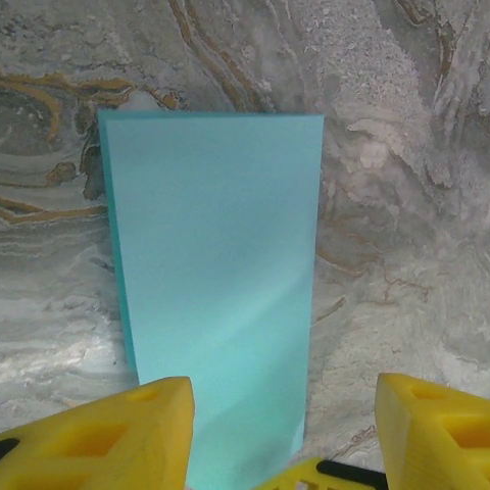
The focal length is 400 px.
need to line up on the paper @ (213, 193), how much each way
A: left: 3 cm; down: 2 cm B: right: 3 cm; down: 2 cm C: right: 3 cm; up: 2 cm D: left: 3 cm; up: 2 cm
D: left: 3 cm; up: 2 cm
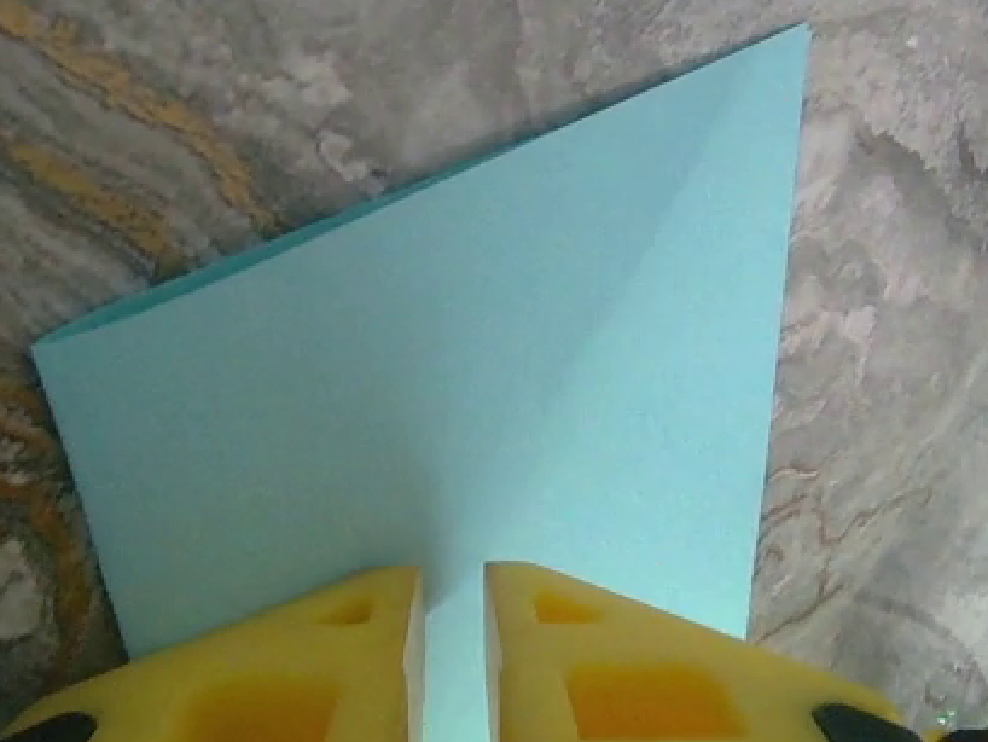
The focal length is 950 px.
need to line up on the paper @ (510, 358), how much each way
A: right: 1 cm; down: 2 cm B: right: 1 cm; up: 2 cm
B: right: 1 cm; up: 2 cm
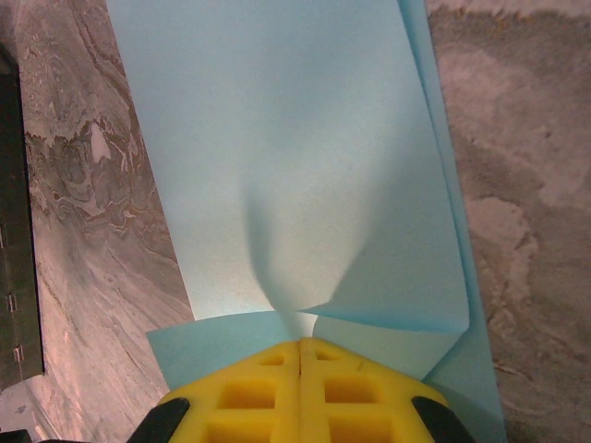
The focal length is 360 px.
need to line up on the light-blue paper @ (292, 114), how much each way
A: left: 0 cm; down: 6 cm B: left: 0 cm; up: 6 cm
B: left: 0 cm; up: 6 cm
